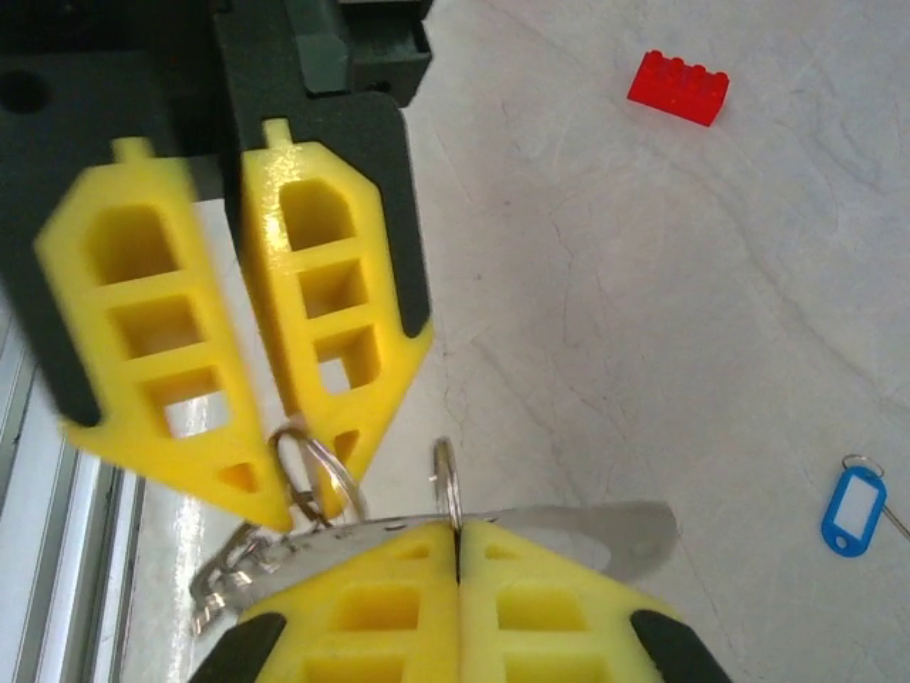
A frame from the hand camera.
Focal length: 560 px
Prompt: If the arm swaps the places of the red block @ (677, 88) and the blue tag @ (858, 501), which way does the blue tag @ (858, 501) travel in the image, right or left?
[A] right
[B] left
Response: B

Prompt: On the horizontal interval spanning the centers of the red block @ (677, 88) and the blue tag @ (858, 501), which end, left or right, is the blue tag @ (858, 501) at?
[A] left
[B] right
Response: B

